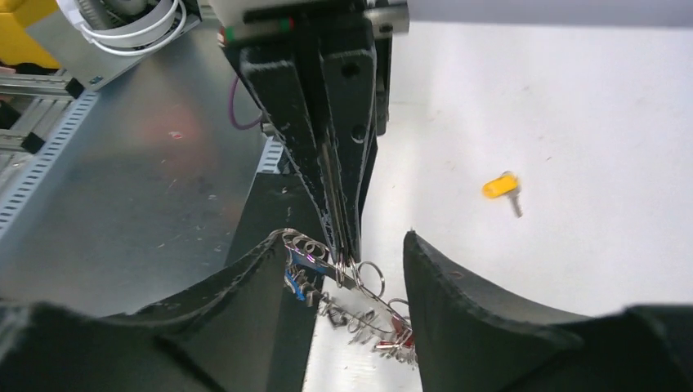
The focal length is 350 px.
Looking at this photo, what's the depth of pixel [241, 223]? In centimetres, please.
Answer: The depth is 46.4 centimetres.
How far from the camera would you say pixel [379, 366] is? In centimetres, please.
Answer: Approximately 36.6 centimetres.
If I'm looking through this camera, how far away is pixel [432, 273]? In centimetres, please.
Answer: That's 9.9 centimetres.
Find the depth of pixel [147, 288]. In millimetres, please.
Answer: Around 430 millimetres.
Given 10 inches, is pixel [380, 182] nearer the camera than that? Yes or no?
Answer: no
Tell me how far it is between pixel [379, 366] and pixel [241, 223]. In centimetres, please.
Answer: It's about 24.4 centimetres.
